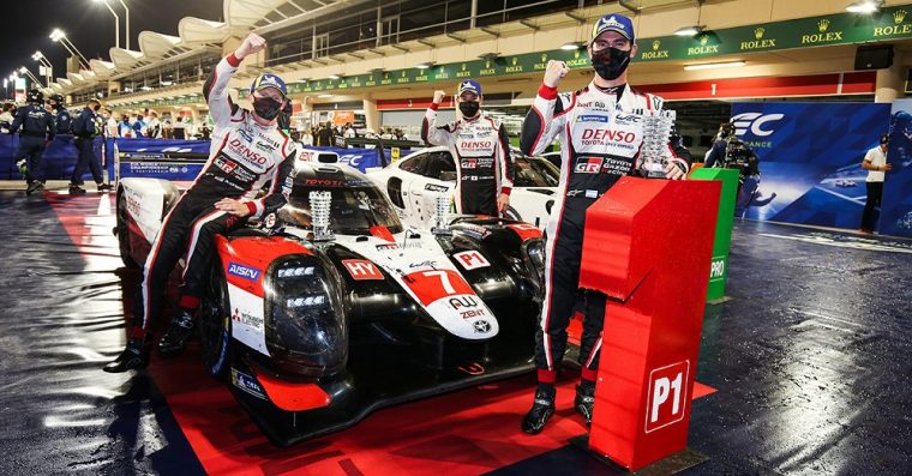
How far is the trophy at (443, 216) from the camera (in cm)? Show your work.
Edges: (444, 192), (440, 235)
True size ≈ 26.2 cm
Size in pixels = √((444 - 440)² + (235 - 192)²) = 43 px
Focal length ≈ 590 px
Depth = focal length × true size / size in pixels = 590 × 26.2 / 43 = 359.5 cm
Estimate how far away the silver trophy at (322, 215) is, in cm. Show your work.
Edges: (320, 190), (322, 241)
True size ≈ 25.3 cm
Size in pixels = √((322 - 320)² + (241 - 190)²) = 51 px
Depth = focal length × true size / size in pixels = 590 × 25.3 / 51 = 292.7 cm
